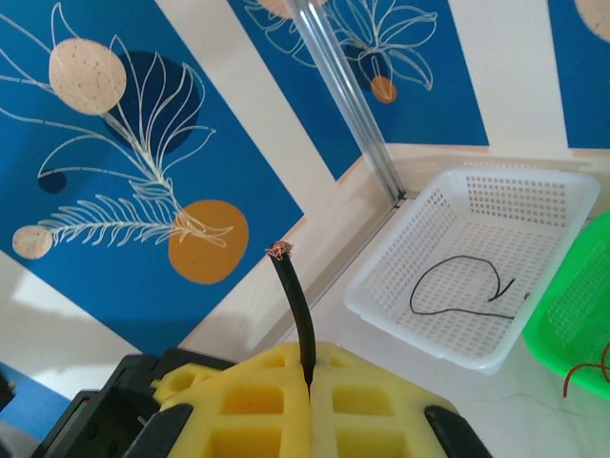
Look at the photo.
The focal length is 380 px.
Query: If you stretched a string from the spot at pixel (514, 261) straight to the spot at pixel (269, 138), how long would it be in mm?
Result: Roughly 487mm
Query: Please report the distance between the lens and the spot at pixel (452, 300). In mm, please.
Result: Roughly 618mm
Query: how far between the spot at pixel (132, 79) and the spot at pixel (288, 337)
In mm, please.
Result: Roughly 564mm
Query: When you look at this photo, can you tell me which of the two, the spot at pixel (288, 337) or the spot at pixel (514, 261), is positioned farther away from the camera that took it?
Result: The spot at pixel (288, 337)
Query: How far is the spot at pixel (57, 394) away from the spot at pixel (452, 300) in mm?
Result: Roughly 666mm
Query: The spot at pixel (57, 394) — depth in mm?
Result: Roughly 606mm
Query: Between the spot at pixel (356, 182) and the spot at pixel (269, 138), which is further from where the shot was taken?
Result: The spot at pixel (356, 182)
